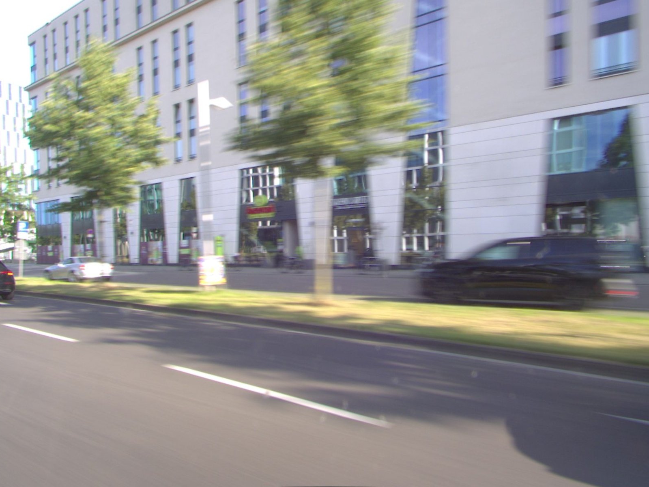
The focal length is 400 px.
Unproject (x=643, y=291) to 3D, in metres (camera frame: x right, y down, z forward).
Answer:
(9.75, 1.43, 12.14)

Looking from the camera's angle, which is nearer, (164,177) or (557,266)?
(557,266)

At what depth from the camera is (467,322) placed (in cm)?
761

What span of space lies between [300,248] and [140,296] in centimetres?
1387

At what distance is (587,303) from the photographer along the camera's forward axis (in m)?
8.27

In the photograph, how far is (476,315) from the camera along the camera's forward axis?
805cm

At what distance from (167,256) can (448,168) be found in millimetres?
24133

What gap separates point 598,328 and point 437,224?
60.1ft

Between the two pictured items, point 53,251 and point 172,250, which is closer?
point 172,250

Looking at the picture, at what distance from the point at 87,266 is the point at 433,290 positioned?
17.0 metres

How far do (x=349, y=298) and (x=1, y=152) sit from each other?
1997 cm

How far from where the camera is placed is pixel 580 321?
283 inches

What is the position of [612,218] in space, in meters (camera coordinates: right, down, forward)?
(12.64, -1.05, 17.48)

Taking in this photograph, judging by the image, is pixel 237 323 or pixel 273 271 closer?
pixel 237 323

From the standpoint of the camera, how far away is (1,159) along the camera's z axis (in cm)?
2022

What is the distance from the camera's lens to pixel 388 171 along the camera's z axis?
897 inches

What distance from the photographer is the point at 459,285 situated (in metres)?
9.59

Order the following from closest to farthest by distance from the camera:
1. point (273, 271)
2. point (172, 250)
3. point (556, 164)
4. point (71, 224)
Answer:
point (556, 164) < point (273, 271) < point (172, 250) < point (71, 224)

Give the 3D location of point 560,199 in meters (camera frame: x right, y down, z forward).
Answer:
(10.87, -1.93, 18.36)

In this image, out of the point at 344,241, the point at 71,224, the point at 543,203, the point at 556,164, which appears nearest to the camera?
the point at 556,164

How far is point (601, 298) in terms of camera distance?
8.23 m

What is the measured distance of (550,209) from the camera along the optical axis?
2019cm

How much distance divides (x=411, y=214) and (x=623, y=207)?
11.0 metres
